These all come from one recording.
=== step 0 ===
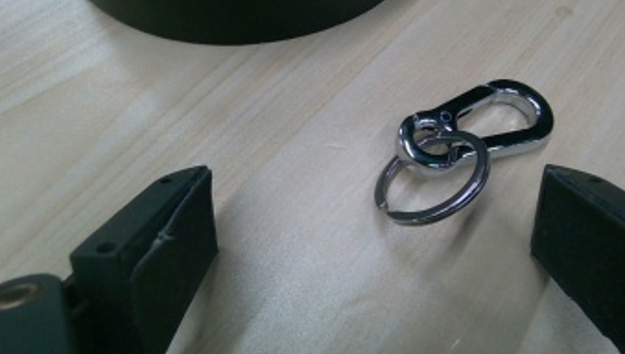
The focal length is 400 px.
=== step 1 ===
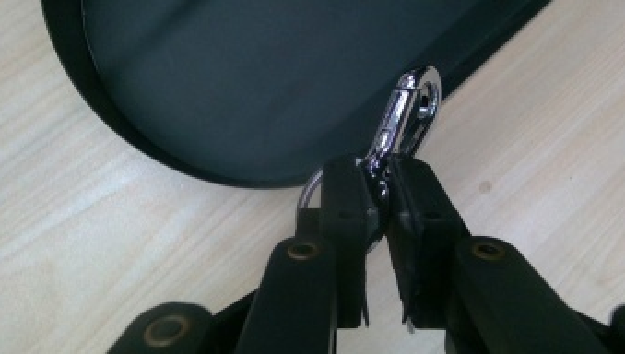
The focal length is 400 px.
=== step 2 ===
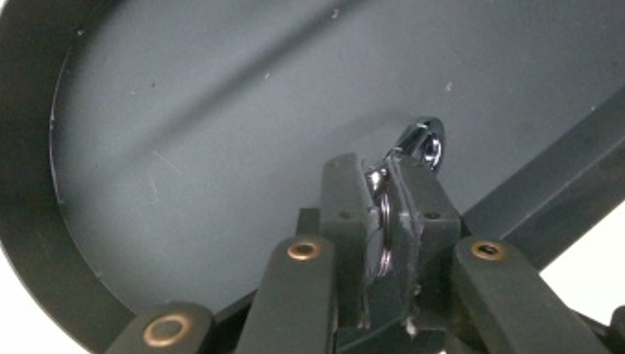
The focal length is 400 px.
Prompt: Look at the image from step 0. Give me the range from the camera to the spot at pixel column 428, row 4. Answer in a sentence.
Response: I'd say 14.0 centimeters.

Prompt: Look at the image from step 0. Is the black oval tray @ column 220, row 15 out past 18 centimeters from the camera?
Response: No

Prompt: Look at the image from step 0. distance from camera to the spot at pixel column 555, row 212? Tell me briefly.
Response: Somewhere near 7.9 centimeters.

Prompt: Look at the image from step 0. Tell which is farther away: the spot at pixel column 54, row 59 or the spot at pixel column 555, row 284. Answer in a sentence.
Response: My answer is the spot at pixel column 54, row 59.

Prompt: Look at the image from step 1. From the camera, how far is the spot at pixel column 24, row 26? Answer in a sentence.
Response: It's 16.5 centimeters away.

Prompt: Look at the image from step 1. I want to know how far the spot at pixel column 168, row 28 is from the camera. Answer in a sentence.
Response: I'd estimate 17.2 centimeters.

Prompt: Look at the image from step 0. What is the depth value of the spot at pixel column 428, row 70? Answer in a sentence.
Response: The camera is 12.6 centimeters from the spot at pixel column 428, row 70.

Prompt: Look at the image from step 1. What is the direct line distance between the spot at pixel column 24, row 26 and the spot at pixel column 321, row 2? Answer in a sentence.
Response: I get 12.3 centimeters.

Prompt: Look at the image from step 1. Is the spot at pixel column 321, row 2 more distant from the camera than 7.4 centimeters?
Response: Yes

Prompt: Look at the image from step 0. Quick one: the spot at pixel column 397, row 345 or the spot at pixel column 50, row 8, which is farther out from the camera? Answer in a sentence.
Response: It would be the spot at pixel column 50, row 8.

